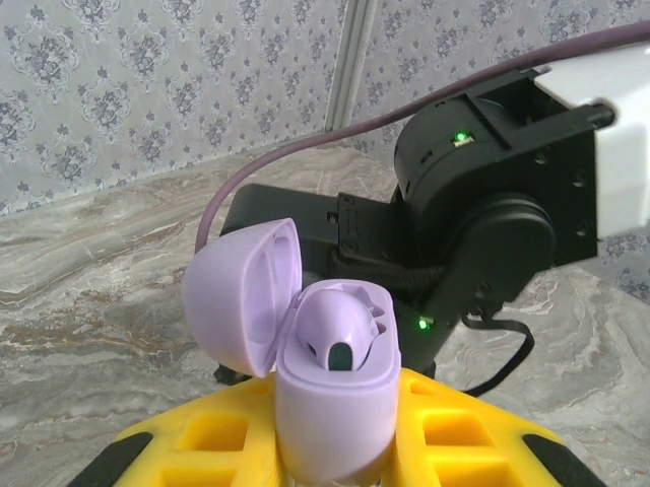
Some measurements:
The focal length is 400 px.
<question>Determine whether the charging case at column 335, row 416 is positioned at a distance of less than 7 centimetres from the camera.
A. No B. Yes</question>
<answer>B</answer>
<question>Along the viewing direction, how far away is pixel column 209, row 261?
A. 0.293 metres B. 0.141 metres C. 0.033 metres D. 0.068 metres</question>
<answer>D</answer>
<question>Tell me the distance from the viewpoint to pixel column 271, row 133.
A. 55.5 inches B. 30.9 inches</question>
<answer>B</answer>
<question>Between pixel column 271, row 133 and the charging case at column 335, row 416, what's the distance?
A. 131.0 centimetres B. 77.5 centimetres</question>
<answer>B</answer>
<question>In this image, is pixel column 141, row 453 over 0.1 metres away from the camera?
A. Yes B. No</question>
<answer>B</answer>
